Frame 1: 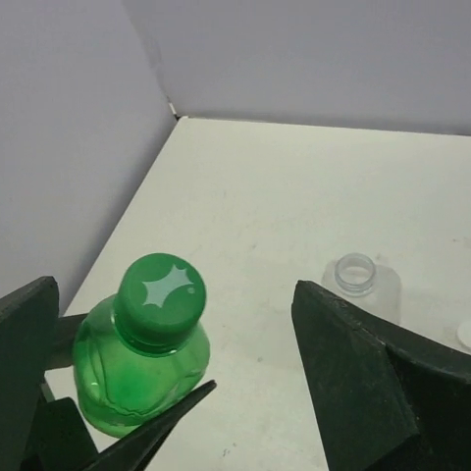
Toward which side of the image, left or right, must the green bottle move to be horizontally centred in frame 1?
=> right
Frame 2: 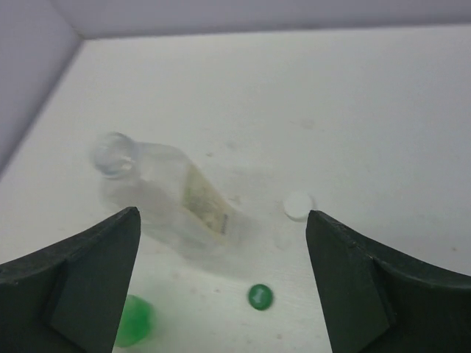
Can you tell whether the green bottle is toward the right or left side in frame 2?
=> left
